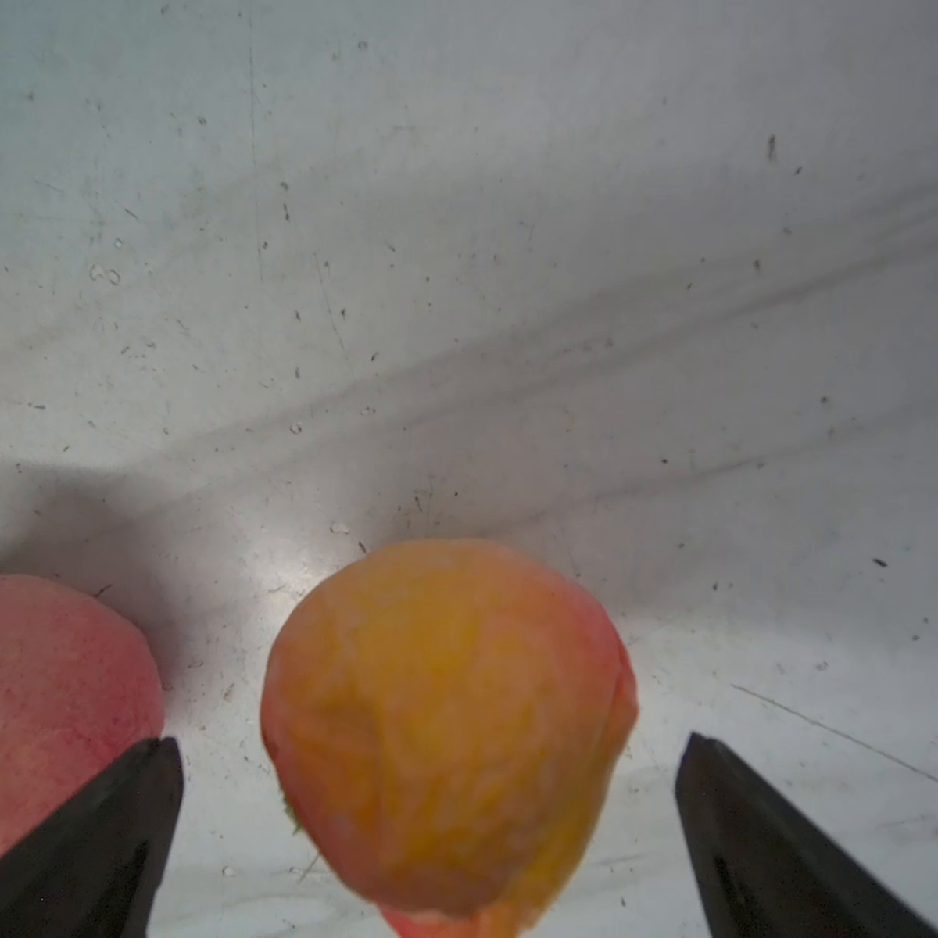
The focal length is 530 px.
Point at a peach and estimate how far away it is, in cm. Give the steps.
Position in the image: (452, 685)
Edge pixels: (267, 670), (604, 800)
Span in the image = √((604 - 267)² + (800 - 670)²) = 361 px
Real span ≈ 6.1 cm
Depth = focal length × real span / span in the image = 530 × 6.1 / 361 = 9.0 cm
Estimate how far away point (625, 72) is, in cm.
11.2
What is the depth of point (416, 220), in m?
0.124
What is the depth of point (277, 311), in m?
0.133
